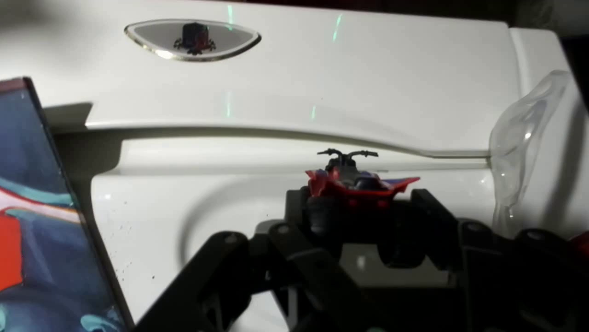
Input: Which object has the greater depth, the glossy white desk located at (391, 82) or the magazine?
Output: The glossy white desk
Input: What's the camera depth reading for the chrome-rimmed oval badge?
Output: 247 millimeters
Input: Can u tell how long the chrome-rimmed oval badge is
Output: 90 millimeters
